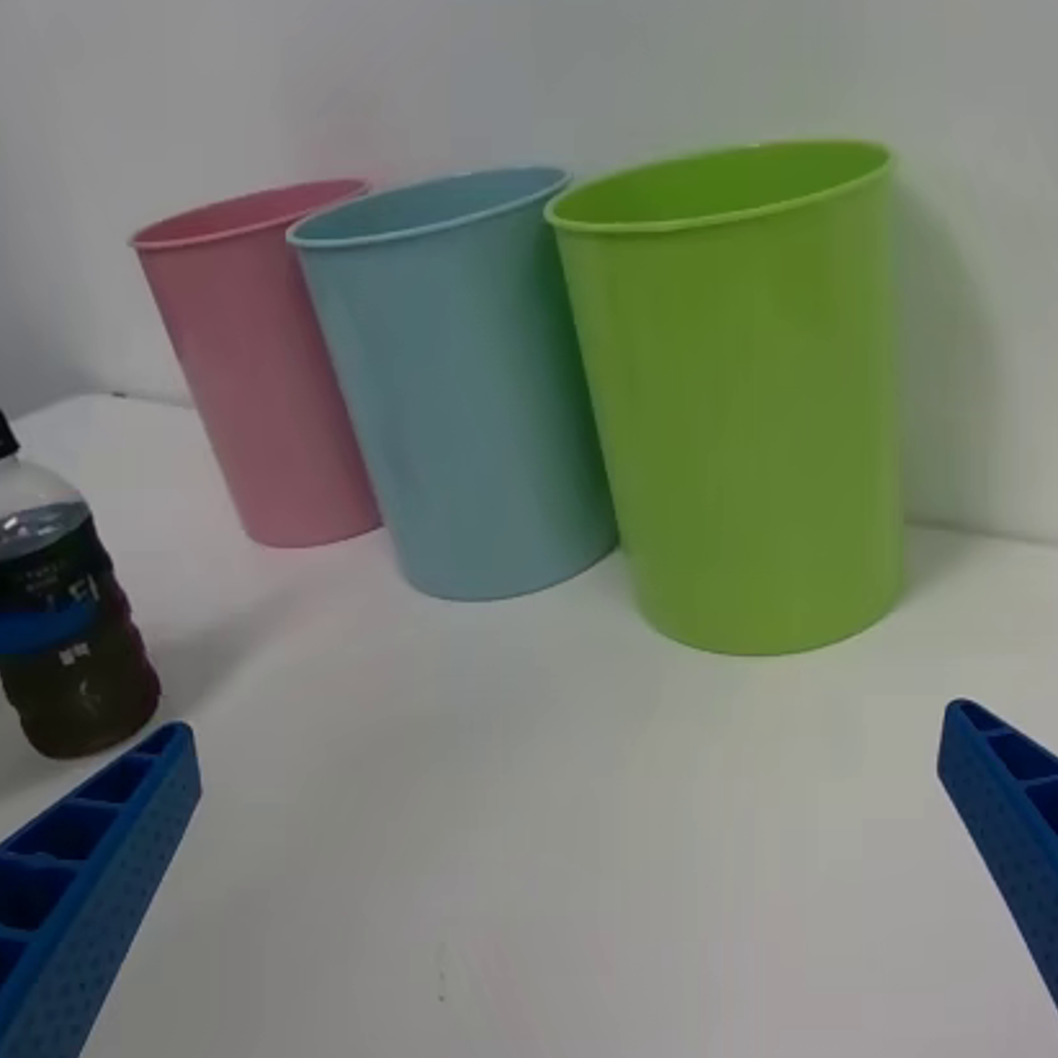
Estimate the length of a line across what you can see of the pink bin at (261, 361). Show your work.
True size ≈ 26.0 cm
Edges: (248, 195), (262, 545)
Size in the image = sqrt((262 - 248)^2 + (545 - 195)^2) = 350 px
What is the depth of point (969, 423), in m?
0.546
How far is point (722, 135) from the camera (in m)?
0.555
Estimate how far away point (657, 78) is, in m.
0.561
